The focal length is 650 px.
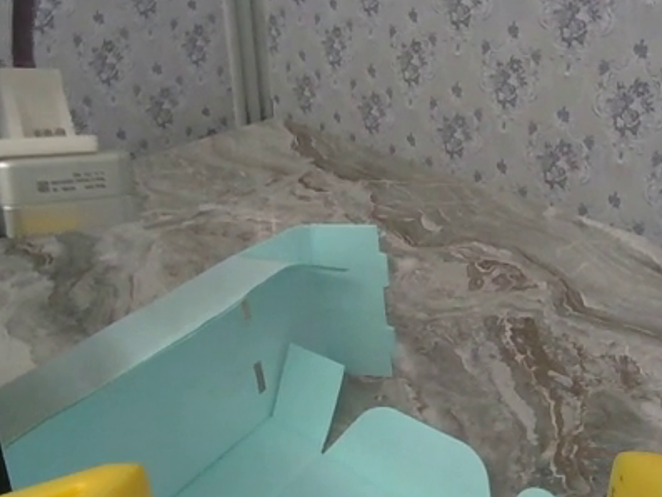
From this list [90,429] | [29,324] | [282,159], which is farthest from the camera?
[282,159]

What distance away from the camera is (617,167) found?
0.537 meters

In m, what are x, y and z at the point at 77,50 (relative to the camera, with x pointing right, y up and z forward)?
(-0.264, 0.207, 0.695)

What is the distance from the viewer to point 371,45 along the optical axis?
27.42 inches

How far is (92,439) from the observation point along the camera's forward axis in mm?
252

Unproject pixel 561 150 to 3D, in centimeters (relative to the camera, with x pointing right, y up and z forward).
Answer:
(20.7, 8.8, 57.2)

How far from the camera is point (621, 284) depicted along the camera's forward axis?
0.464m

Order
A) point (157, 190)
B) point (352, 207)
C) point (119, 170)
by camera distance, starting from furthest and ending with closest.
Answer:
point (157, 190), point (352, 207), point (119, 170)

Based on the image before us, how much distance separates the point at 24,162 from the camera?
0.636 ft

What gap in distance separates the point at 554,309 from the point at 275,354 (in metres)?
0.208

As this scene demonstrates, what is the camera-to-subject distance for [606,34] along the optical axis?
1.654 ft

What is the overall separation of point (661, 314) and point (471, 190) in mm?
231

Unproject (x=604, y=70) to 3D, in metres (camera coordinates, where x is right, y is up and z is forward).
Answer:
(0.224, 0.145, 0.516)

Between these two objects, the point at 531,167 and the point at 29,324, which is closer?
the point at 29,324

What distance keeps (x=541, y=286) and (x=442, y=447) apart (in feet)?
0.656

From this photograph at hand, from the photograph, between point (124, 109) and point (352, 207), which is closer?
point (352, 207)

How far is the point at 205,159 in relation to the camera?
0.718 meters

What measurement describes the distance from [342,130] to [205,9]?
0.218 metres

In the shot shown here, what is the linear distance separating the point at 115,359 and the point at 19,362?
0.200 m

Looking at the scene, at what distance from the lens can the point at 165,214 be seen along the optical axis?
0.598 m

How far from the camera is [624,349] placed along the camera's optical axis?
39.9cm

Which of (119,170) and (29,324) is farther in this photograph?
(29,324)

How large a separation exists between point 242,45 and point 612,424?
25.29 inches
